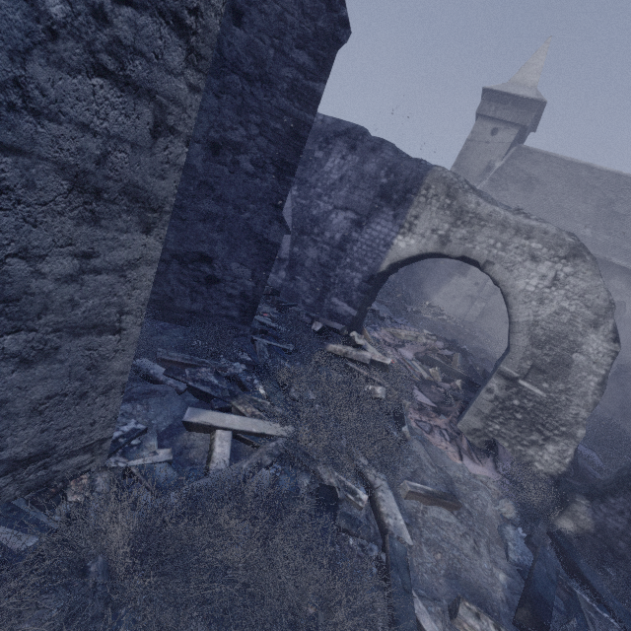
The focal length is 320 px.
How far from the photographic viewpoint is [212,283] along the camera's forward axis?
527cm

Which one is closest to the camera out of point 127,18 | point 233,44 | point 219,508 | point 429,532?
point 127,18

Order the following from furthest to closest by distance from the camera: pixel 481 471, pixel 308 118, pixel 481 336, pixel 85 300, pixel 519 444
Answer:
1. pixel 481 336
2. pixel 519 444
3. pixel 481 471
4. pixel 308 118
5. pixel 85 300

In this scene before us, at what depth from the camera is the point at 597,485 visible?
4.56m

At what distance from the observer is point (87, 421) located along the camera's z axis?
2.21 metres

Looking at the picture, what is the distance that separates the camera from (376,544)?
3.12 m

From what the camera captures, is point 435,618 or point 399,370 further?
point 399,370

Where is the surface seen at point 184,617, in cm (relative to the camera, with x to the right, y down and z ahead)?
(-72, 166, 173)

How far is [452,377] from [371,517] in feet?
19.1

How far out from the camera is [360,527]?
278cm

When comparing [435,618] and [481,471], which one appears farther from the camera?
[481,471]

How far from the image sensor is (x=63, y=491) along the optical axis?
227 cm

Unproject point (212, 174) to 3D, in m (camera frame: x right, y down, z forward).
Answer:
(-1.50, -2.05, 4.58)

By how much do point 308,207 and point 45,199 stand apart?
665cm

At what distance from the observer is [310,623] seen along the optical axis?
2.03m

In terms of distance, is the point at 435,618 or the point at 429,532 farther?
the point at 429,532

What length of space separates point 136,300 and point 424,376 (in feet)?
24.6

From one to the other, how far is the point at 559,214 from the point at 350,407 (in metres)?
23.6

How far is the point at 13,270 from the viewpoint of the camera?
4.71ft

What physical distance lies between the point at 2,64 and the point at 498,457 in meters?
6.78

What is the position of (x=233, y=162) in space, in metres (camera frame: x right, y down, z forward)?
(-1.20, -2.24, 4.61)

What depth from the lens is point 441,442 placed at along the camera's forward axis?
17.7ft

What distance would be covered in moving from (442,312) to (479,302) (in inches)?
180
